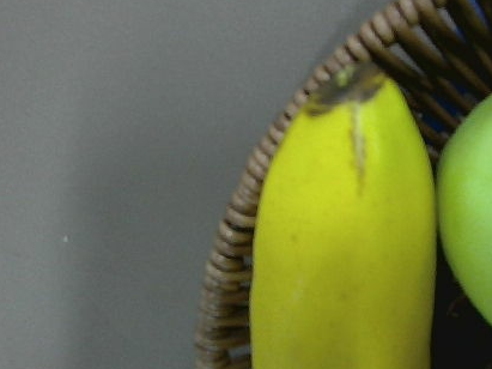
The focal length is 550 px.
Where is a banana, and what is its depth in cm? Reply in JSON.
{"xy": [344, 250], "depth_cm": 9.5}
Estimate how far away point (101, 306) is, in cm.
19.8
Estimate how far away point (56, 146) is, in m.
0.19
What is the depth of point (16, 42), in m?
0.18
